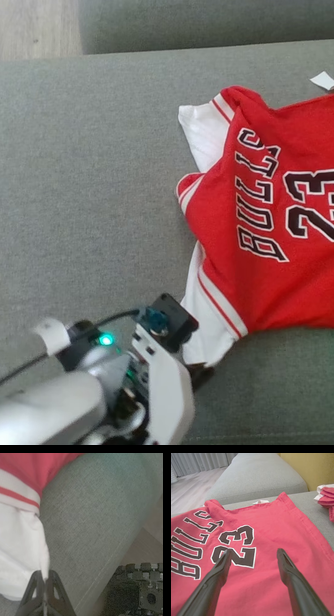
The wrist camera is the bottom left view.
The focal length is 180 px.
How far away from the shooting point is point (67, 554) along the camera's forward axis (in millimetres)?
174

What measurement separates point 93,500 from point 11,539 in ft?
0.368

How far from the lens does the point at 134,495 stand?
252 mm

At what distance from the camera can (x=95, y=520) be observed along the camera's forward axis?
0.204m

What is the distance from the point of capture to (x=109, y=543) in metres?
0.209

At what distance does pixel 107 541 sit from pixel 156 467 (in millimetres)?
150

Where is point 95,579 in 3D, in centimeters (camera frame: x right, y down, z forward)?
(1.4, 4.6, 18.6)

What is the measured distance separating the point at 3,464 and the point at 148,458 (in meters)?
0.215

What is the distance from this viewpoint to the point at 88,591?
17.8 cm

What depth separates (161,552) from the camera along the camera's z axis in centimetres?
68.8

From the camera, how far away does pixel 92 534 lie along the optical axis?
0.649 ft

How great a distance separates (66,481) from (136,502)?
3.94 inches

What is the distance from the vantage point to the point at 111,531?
0.703ft

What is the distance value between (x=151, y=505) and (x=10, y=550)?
0.213 m

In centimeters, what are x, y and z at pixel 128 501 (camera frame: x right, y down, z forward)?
(5.5, -3.8, 24.2)

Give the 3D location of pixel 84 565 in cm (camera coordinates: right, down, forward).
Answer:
(0.3, 3.0, 18.2)

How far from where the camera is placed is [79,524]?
19.1cm
